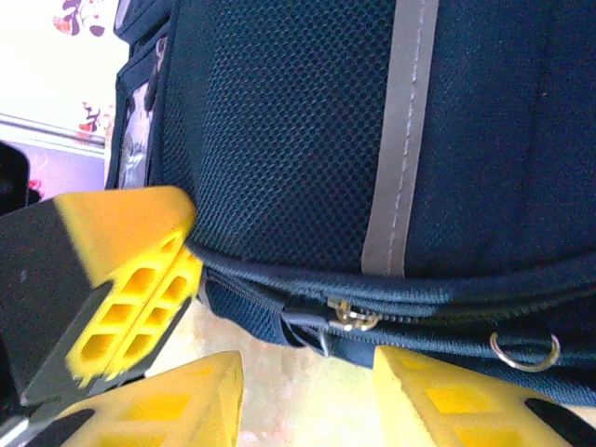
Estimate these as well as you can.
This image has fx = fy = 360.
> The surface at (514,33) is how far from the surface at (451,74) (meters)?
0.015
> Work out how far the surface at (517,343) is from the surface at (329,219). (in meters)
0.052
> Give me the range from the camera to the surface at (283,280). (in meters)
0.095
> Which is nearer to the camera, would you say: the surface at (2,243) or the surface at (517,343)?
surface at (517,343)
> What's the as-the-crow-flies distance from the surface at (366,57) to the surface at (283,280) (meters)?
0.059
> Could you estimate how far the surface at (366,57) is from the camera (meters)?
0.088
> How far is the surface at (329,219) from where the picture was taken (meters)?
0.091
